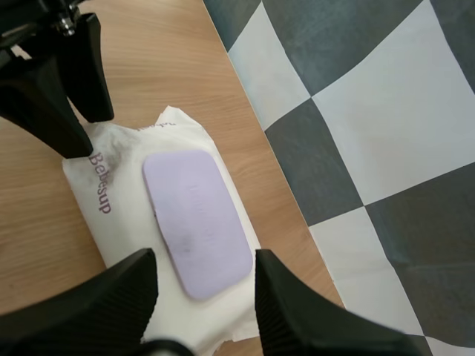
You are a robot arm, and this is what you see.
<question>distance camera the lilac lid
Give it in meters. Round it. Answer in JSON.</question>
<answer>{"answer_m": 0.21}</answer>
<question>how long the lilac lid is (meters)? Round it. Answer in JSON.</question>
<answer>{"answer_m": 0.11}</answer>
